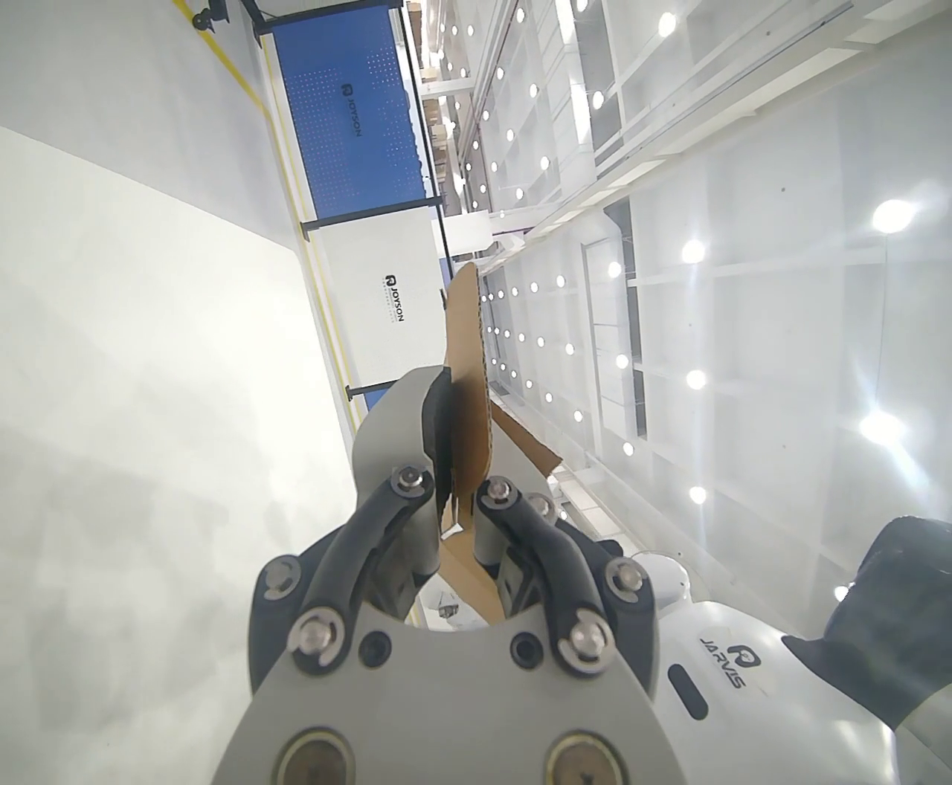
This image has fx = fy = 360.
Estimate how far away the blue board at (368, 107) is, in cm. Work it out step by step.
True size ≈ 94.5 cm
Edge pixels: (294, 124), (408, 99)
Apparent size = sqrt((408 - 294)^2 + (124 - 99)^2) = 117 px
Depth = focal length * true size / apparent size = 360 * 94.5 / 117 = 290.8 cm
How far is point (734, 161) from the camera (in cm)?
346.5
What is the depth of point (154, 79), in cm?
123.5
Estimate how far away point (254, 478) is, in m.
0.388
